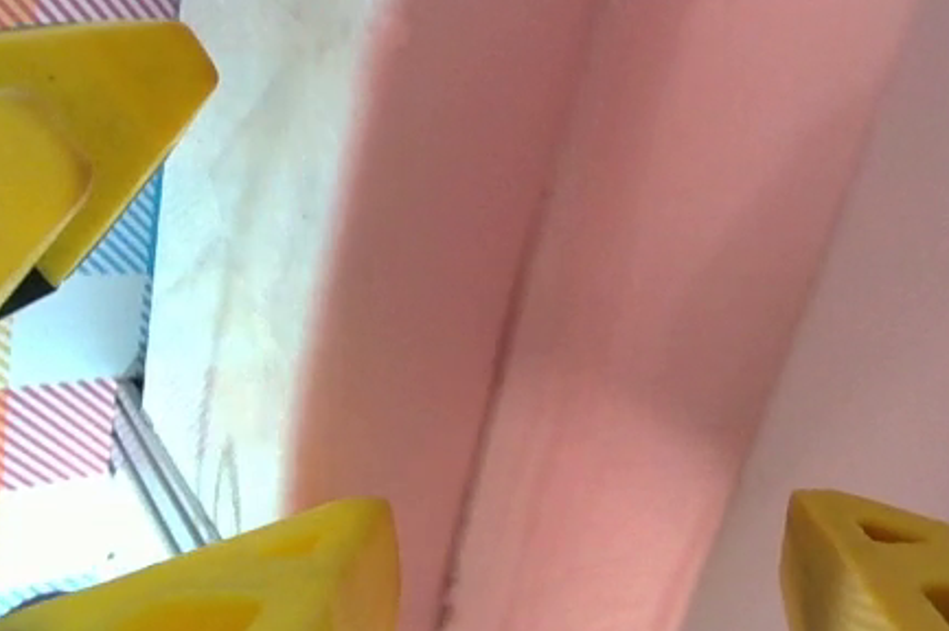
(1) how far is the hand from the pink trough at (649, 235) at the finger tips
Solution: 1.4 in.
